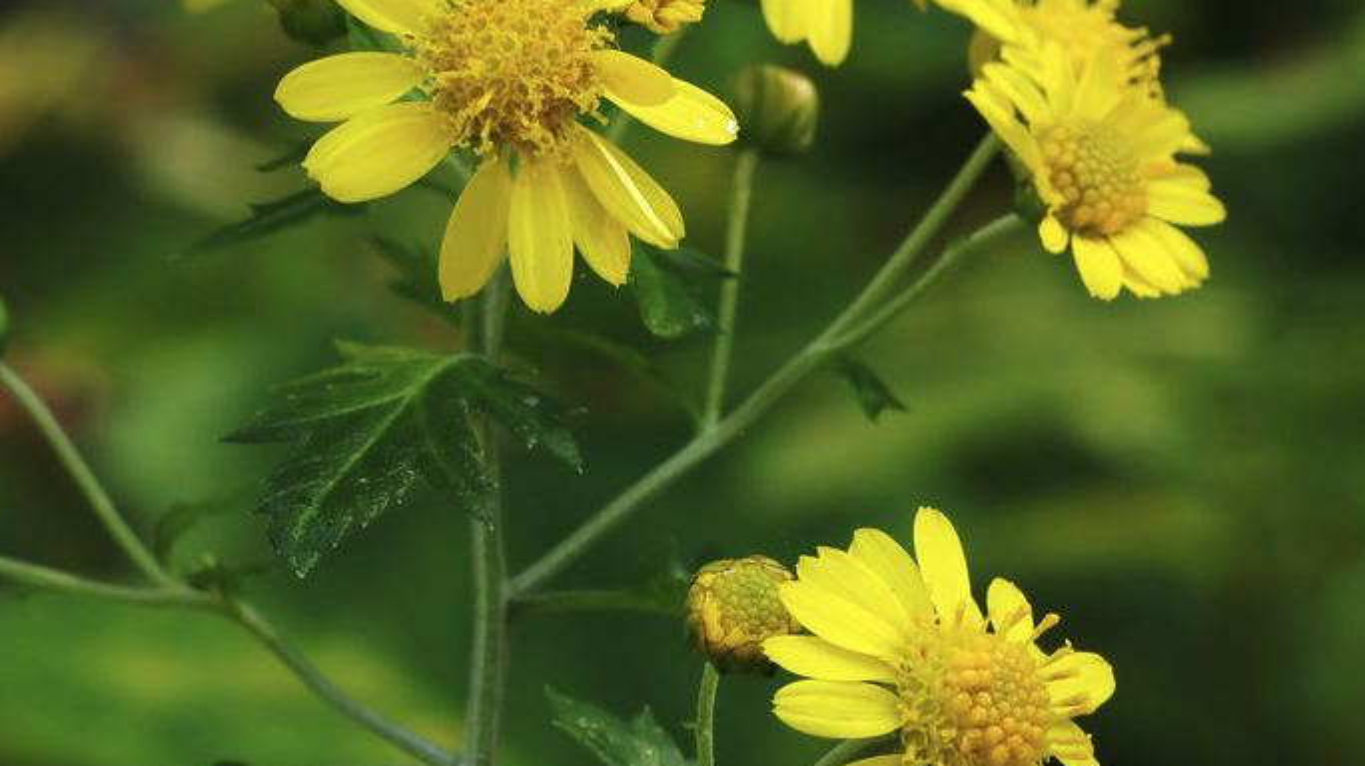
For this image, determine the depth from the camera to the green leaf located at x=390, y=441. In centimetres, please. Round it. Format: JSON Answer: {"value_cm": 14}
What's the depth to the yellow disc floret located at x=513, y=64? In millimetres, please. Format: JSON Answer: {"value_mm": 146}
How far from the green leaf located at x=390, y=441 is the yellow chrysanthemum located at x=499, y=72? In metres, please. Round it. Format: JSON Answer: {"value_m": 0.02}
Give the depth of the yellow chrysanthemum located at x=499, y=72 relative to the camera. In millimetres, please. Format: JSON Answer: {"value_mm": 146}
